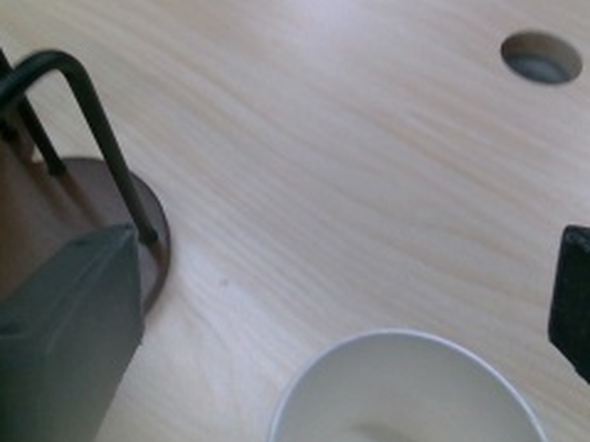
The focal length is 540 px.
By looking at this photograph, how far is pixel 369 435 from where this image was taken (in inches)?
8.20

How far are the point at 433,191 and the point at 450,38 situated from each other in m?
0.116

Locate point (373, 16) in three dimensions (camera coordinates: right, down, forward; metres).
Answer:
(0.050, -0.129, 0.337)

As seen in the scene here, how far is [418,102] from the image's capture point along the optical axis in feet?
0.981

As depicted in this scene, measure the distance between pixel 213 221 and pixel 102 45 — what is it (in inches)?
5.78

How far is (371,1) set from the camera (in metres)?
0.345

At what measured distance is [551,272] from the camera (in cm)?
24.4

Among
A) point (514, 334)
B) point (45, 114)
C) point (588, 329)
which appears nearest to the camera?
point (588, 329)

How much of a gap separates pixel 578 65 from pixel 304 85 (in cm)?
16.3

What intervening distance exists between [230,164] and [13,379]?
219mm

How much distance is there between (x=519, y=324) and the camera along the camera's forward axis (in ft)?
0.758

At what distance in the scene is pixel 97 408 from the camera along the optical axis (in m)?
0.078

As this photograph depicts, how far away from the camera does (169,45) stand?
1.063 feet

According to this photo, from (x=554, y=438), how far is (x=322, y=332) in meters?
0.099

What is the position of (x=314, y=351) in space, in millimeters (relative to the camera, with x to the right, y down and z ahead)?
(8, 55, 225)

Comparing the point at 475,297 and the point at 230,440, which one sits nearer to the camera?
the point at 230,440

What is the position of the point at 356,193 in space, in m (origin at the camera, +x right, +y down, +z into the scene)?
(0.031, -0.014, 0.267)

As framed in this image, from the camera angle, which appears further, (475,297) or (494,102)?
(494,102)

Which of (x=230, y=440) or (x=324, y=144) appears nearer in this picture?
(x=230, y=440)

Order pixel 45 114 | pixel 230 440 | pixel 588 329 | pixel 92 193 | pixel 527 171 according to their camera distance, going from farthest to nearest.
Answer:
pixel 45 114 > pixel 527 171 > pixel 92 193 > pixel 230 440 > pixel 588 329

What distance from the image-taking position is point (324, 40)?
326mm

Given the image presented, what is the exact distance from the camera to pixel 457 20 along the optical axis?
33.4 centimetres

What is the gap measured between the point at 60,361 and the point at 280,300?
0.172m
